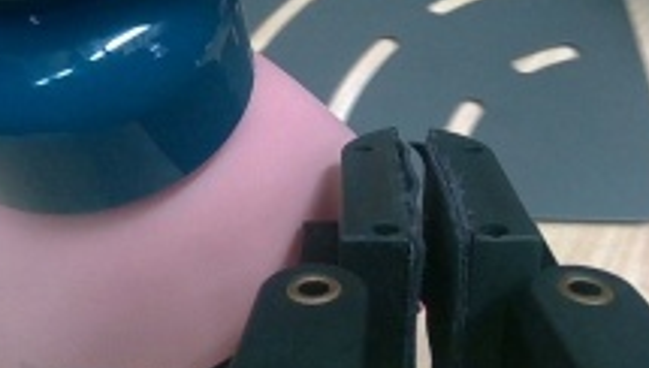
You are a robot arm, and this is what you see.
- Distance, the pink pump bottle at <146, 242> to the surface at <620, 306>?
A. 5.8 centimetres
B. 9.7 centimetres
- A
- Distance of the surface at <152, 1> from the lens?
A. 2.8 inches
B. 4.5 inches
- A
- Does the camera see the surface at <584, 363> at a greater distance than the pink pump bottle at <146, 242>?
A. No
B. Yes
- A
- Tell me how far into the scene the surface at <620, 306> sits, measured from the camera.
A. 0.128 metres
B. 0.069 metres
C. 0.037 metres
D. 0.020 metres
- B
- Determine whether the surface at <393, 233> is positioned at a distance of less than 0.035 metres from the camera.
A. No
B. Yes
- A
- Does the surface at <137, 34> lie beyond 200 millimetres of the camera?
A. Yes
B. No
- B
